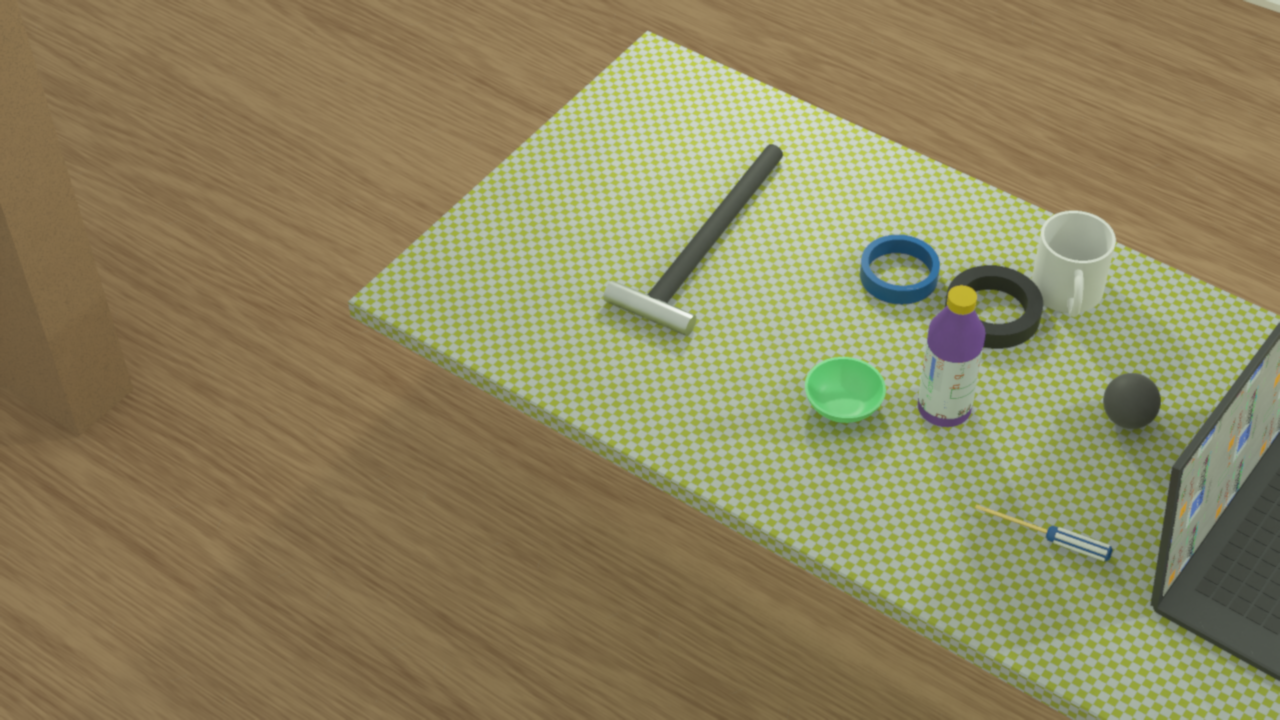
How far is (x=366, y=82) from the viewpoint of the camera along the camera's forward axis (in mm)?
3585

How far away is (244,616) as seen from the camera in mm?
2828

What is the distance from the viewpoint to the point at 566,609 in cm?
283.2

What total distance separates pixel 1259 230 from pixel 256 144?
1.702m

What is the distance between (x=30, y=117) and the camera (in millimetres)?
2653

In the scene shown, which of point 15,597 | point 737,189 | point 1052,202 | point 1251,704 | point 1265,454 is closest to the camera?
point 1251,704

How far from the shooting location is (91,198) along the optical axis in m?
3.392

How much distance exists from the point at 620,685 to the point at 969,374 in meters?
0.814

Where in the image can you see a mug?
(1073, 261)

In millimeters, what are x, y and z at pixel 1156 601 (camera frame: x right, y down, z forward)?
(527, 247, 2053)

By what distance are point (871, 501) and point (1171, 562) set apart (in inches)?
12.69

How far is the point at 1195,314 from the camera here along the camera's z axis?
2.343 m

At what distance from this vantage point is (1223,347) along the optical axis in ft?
7.575

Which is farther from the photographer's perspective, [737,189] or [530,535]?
[530,535]

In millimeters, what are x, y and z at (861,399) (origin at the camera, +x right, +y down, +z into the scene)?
(249, 44, 2256)

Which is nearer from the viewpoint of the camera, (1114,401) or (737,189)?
(1114,401)

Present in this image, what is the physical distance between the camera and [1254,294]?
3225 millimetres

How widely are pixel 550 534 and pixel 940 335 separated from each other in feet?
3.085
